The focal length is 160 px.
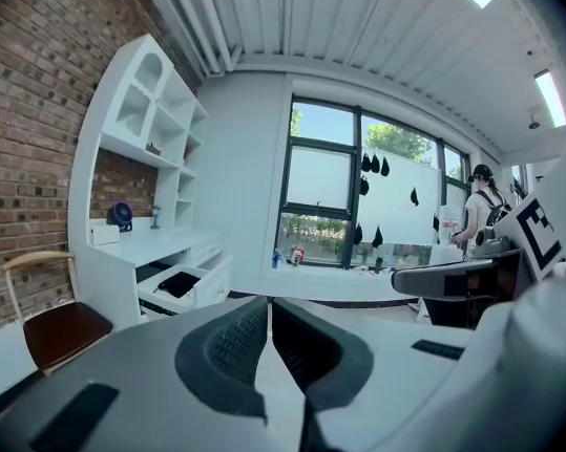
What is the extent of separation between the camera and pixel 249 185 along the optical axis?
151.7cm

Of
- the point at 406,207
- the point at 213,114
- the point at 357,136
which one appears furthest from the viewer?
the point at 406,207

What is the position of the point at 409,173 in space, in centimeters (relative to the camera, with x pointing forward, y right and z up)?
(196.0, 187.0, 74.6)

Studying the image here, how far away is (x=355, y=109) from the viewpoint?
179.5 cm

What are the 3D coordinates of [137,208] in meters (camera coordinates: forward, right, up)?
(0.956, -1.147, 0.131)

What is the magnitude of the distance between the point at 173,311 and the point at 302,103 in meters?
2.426

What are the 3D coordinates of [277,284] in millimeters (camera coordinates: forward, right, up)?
(1619, -49, -620)

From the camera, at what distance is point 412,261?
81.68 inches

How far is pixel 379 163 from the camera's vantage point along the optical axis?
75.51 inches

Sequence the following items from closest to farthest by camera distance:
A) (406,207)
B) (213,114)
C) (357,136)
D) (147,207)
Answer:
(147,207), (213,114), (357,136), (406,207)

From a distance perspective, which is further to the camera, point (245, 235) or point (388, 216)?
point (388, 216)

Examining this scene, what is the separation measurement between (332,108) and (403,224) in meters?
1.903

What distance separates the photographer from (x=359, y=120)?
1796mm

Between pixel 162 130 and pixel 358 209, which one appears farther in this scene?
pixel 358 209

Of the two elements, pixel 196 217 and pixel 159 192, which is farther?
pixel 196 217

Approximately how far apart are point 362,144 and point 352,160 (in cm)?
31.9

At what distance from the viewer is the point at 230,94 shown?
1.427 m

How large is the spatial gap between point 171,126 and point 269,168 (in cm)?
95.6

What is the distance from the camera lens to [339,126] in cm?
183.3

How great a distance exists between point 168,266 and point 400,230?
8.721 ft

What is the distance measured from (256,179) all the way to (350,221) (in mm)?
1225

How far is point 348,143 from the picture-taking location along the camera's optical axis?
1.858m

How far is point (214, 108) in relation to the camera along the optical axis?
1416 mm
